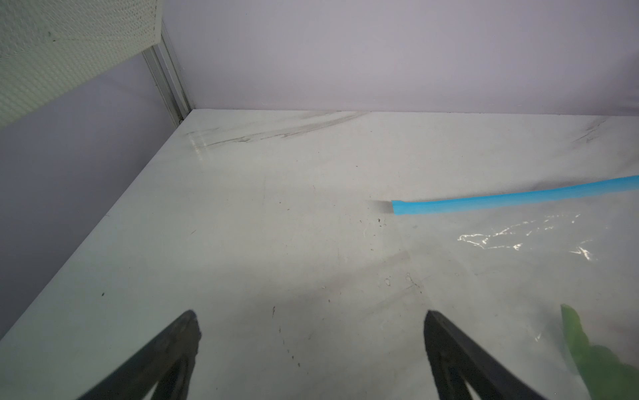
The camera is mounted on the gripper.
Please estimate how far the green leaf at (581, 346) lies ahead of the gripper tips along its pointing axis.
around 0.029m
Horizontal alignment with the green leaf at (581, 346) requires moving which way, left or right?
right
